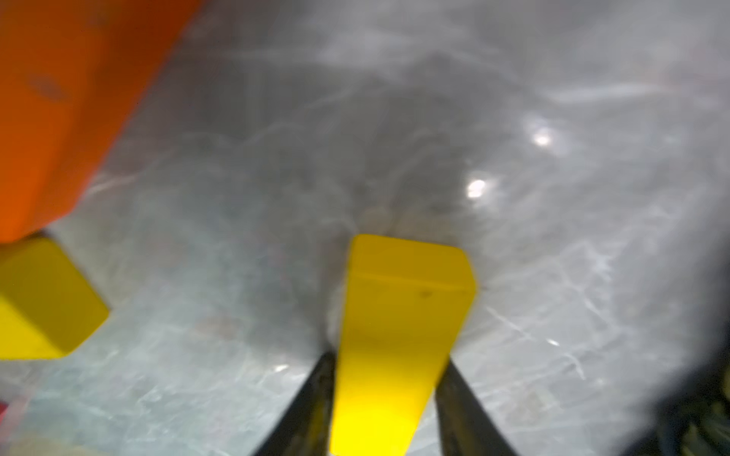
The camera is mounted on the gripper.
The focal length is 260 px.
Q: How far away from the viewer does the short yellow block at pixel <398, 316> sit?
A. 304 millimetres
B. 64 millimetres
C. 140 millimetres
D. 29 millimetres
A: B
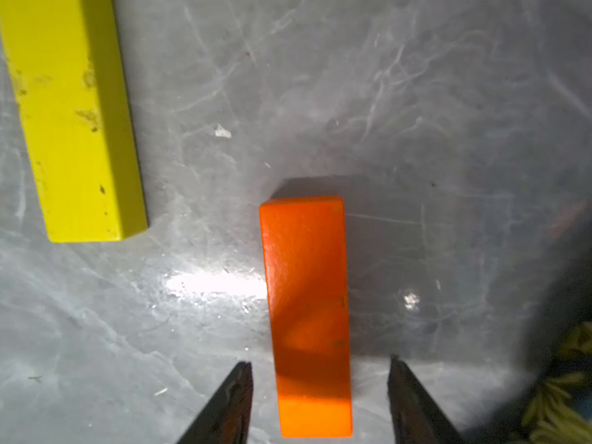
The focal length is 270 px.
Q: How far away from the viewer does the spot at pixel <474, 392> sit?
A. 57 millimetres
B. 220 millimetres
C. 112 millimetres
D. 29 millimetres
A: C
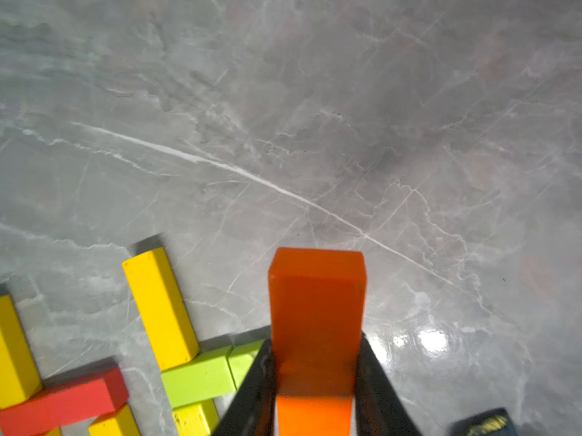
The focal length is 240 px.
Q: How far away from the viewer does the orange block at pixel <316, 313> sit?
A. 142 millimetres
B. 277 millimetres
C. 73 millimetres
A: C
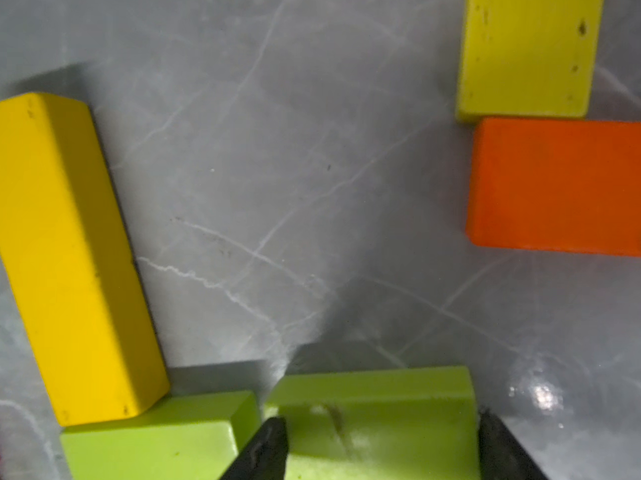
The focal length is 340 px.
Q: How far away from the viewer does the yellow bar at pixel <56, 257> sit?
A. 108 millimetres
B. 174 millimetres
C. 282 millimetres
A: A
